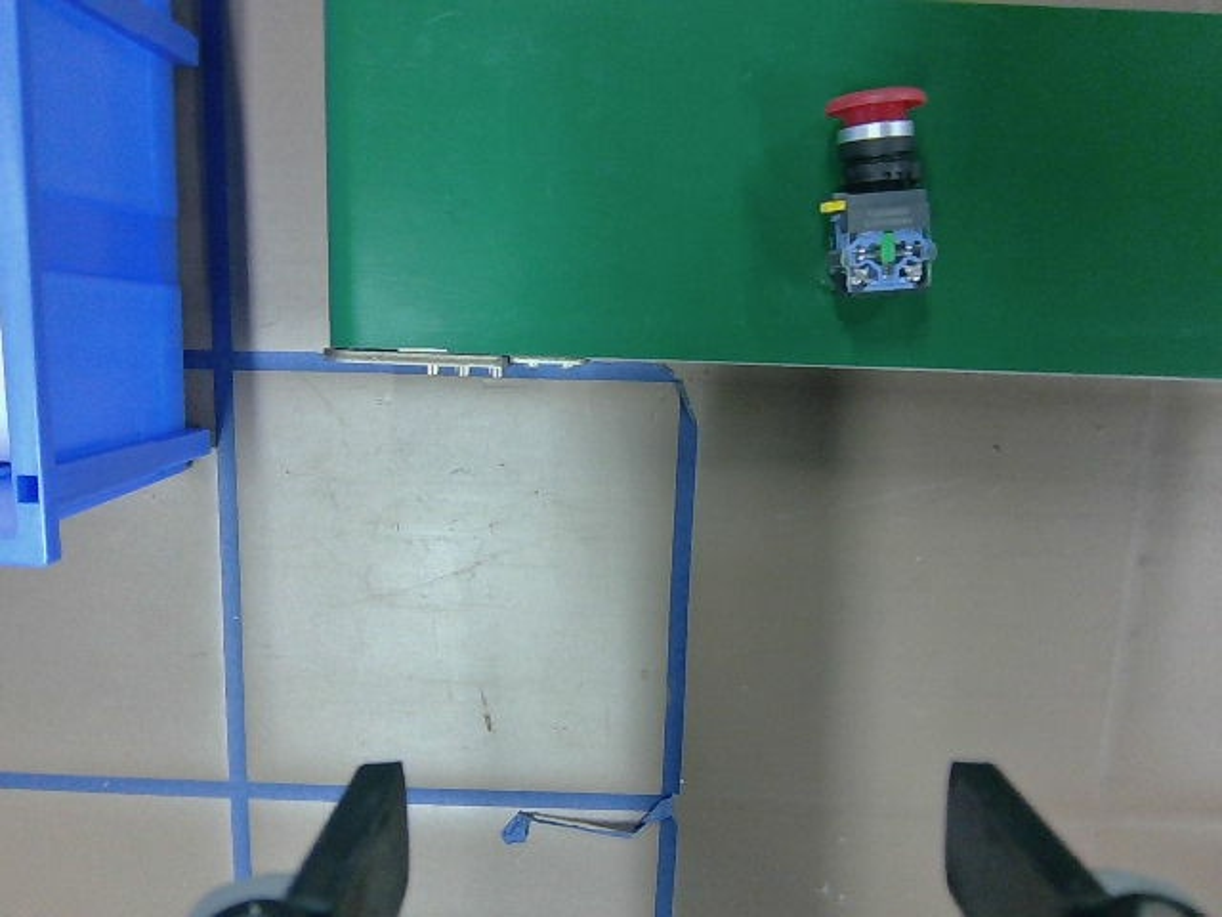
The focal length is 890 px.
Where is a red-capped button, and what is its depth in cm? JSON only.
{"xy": [871, 106], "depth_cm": 35.4}
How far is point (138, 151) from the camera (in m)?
0.40
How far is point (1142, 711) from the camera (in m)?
0.48
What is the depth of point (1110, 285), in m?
0.38
